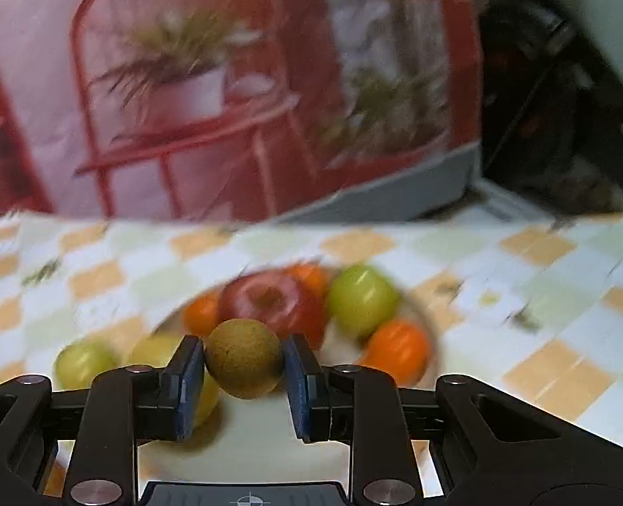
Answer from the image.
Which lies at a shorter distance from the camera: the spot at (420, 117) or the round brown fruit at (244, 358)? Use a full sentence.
Between the spot at (420, 117) and the round brown fruit at (244, 358), the one more in the foreground is the round brown fruit at (244, 358).
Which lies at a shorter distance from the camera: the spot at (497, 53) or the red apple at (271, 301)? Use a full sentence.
Between the spot at (497, 53) and the red apple at (271, 301), the one more in the foreground is the red apple at (271, 301).
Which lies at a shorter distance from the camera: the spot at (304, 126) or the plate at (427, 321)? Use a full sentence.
Between the spot at (304, 126) and the plate at (427, 321), the one more in the foreground is the plate at (427, 321).
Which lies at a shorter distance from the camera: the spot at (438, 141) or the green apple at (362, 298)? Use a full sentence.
Between the spot at (438, 141) and the green apple at (362, 298), the one more in the foreground is the green apple at (362, 298).
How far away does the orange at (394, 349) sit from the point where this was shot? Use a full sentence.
From where the picture was taken, the orange at (394, 349) is about 11.3 in away.
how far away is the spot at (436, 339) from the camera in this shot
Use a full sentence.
In camera coordinates, the spot at (436, 339) has a depth of 11.4 in.
